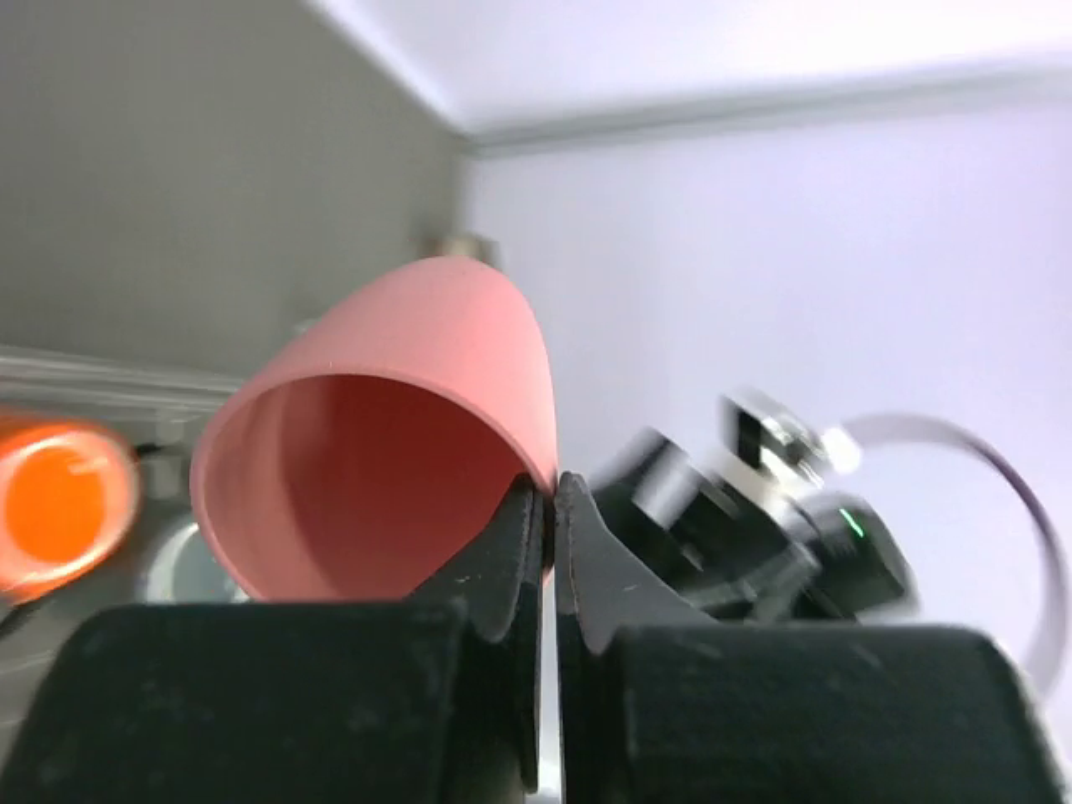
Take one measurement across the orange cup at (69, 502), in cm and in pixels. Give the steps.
True size ≈ 7.9 cm
Edge pixels: (69, 421), (69, 580)
Size in pixels = 580 - 421 = 159 px
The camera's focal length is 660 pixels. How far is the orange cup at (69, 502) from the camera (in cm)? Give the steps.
Distance = focal length * true size / size in pixels = 660 * 7.9 / 159 = 32.8 cm
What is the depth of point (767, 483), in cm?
40.4
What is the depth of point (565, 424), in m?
0.980
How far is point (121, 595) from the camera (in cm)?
36.9
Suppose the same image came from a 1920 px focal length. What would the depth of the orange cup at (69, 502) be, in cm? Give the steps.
Distance = focal length * true size / size in pixels = 1920 * 7.9 / 159 = 95.4 cm
